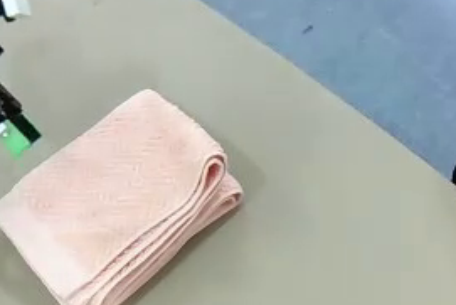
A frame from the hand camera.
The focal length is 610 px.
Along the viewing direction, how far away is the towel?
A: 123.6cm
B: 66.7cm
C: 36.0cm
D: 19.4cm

B

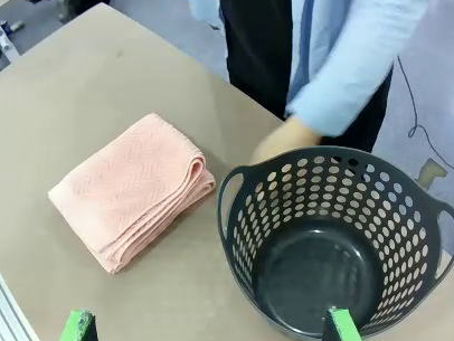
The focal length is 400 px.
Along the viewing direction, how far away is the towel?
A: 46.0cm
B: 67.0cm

B

